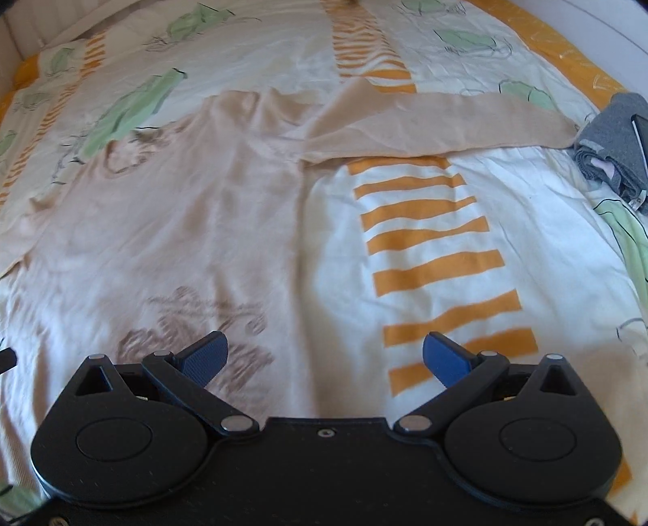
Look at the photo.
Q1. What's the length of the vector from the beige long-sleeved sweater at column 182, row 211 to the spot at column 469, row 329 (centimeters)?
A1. approx. 25.0 cm

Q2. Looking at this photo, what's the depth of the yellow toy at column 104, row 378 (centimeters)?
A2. This photo doesn't show any yellow toy.

